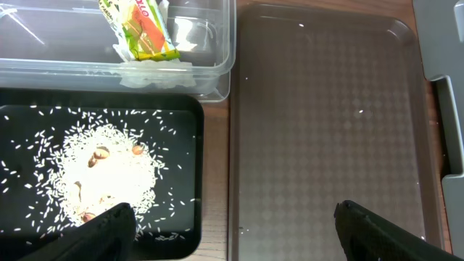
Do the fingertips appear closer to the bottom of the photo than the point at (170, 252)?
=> No
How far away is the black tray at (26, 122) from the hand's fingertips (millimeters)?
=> 329mm
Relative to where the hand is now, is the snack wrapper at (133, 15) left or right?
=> Left
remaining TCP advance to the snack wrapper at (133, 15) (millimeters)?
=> 208mm
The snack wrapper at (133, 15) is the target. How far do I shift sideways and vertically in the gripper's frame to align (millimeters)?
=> Left 108mm, then up 73mm
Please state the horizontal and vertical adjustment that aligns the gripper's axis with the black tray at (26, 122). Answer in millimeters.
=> Left 260mm, then down 47mm
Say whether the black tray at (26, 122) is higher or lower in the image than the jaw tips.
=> Higher
